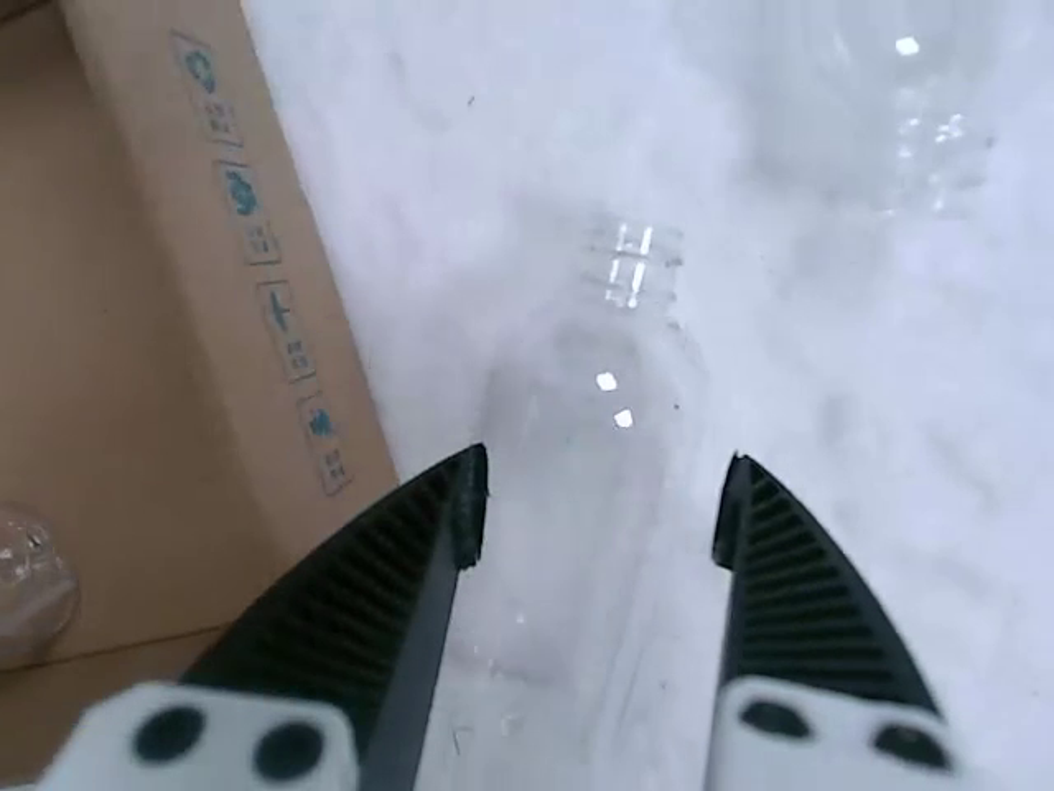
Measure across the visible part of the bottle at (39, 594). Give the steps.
Real span: about 3.8 cm
Opposite edges: (39, 516), (39, 650)
Span in pixels = 650 - 516 = 134 px
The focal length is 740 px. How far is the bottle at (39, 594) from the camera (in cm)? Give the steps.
Depth = focal length * real span / span in pixels = 740 * 3.8 / 134 = 21.0 cm
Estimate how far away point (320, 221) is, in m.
0.17
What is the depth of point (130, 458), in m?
0.19
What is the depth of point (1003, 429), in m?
0.15
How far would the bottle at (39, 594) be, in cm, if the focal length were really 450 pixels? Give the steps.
Depth = focal length * real span / span in pixels = 450 * 3.8 / 134 = 12.8 cm
